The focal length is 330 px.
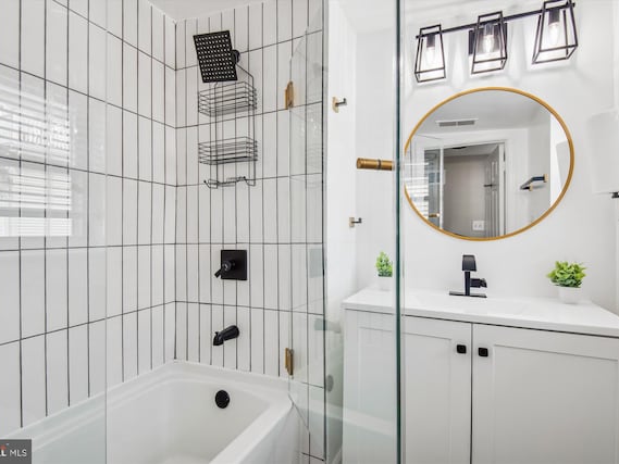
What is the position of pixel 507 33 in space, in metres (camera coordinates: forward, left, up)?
(1.49, -0.89, 0.89)

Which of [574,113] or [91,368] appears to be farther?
[574,113]

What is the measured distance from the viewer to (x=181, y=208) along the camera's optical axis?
1.63 meters

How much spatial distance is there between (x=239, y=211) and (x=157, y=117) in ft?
1.98

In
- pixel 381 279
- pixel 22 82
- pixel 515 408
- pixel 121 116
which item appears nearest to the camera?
pixel 381 279

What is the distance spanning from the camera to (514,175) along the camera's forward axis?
1.51 metres

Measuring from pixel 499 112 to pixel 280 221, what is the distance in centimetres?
113

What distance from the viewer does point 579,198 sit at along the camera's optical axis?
140cm

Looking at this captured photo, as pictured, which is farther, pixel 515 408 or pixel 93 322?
pixel 515 408

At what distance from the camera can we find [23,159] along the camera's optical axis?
0.80 metres

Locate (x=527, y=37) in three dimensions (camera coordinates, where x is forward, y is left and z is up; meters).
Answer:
(1.47, -0.97, 0.86)

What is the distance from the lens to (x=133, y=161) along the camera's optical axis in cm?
141

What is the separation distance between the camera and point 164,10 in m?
1.55

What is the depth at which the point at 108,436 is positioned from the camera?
46.7 inches

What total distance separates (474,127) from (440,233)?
0.52 m

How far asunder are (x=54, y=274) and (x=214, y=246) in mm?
716

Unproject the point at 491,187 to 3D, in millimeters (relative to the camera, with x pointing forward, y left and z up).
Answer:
(1542, -848, 208)

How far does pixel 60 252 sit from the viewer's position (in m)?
0.86

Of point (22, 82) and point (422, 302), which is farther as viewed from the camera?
point (422, 302)

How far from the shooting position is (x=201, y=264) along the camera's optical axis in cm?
158

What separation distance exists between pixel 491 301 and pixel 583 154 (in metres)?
0.73

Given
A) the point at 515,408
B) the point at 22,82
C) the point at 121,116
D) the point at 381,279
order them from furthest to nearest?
the point at 121,116
the point at 515,408
the point at 22,82
the point at 381,279

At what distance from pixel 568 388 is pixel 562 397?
3 centimetres
